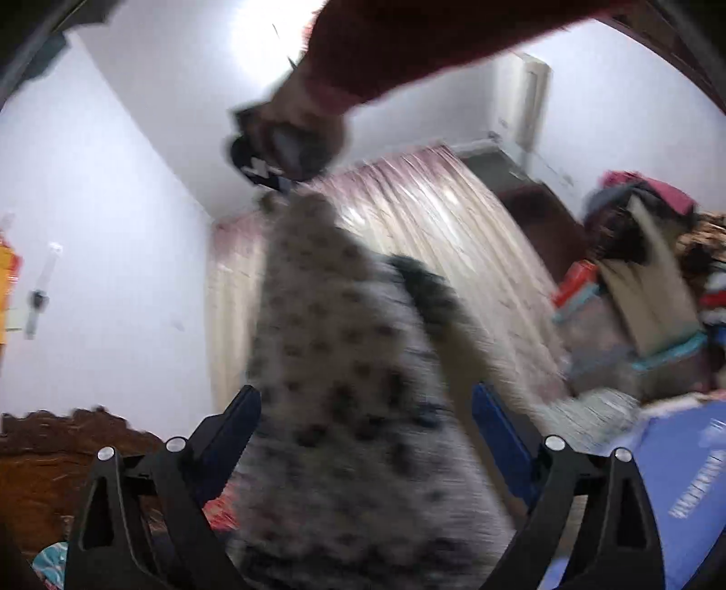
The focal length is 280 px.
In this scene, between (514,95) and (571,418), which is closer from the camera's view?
(571,418)

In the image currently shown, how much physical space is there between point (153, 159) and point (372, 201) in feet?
5.997

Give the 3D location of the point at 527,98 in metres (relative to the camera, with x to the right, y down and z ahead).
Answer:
(1.330, -1.724, 1.486)

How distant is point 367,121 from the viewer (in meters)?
1.943

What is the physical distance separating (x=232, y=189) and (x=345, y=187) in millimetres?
986

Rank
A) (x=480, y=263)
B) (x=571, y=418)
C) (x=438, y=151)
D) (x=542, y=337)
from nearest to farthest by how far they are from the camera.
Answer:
(x=571, y=418), (x=542, y=337), (x=480, y=263), (x=438, y=151)

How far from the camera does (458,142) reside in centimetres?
226.2

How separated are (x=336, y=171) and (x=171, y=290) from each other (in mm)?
1685

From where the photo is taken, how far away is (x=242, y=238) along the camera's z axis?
7.187 feet

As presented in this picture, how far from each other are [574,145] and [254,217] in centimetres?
272.1

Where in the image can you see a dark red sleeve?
(431, 41)

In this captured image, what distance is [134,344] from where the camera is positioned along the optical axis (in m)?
1.048

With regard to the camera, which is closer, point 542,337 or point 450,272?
point 542,337

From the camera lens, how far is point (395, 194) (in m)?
2.009

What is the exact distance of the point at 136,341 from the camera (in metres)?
1.069

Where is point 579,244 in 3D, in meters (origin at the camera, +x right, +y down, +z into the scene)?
(1.631, -0.494, 1.612)

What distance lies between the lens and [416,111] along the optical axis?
192.9 cm

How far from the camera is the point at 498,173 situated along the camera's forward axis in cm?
208.0
